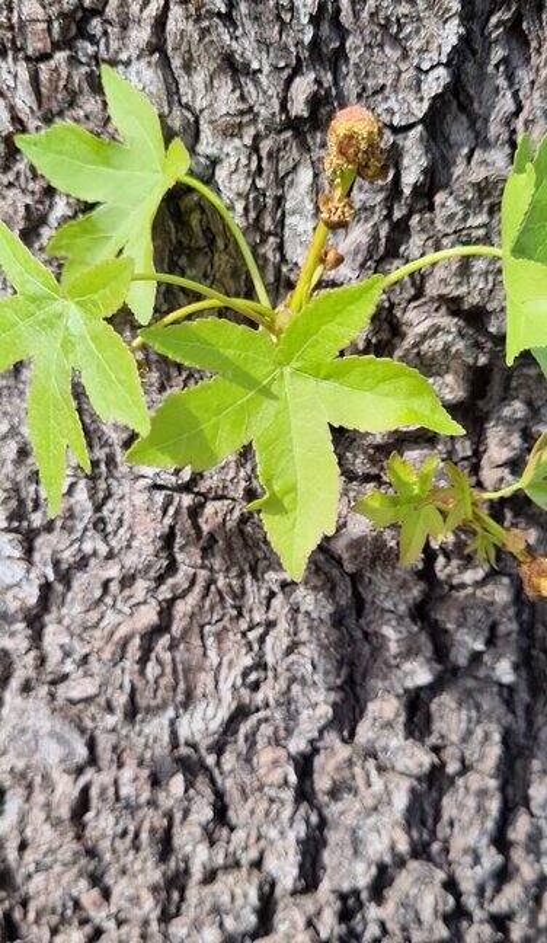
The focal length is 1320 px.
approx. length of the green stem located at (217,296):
3.1 cm
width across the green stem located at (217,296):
0.2 cm
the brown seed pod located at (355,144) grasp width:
1.5 cm
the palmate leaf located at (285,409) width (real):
6.2 cm
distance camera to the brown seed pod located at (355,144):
27.4 cm
